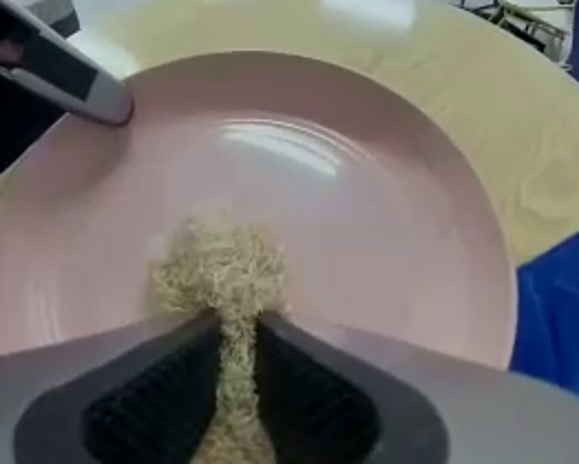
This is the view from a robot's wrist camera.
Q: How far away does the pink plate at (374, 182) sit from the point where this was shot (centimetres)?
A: Close to 17.7 cm.
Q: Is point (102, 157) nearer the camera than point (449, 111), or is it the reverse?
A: Point (102, 157), by the look of it.
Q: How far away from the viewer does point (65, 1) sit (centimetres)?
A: I'd estimate 123.1 cm.
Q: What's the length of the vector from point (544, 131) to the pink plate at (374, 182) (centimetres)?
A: It comes to 18.3 cm.
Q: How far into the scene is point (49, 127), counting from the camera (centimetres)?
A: Its depth is about 15.2 cm.
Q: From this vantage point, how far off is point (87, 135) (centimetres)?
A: About 16.6 cm from the camera.
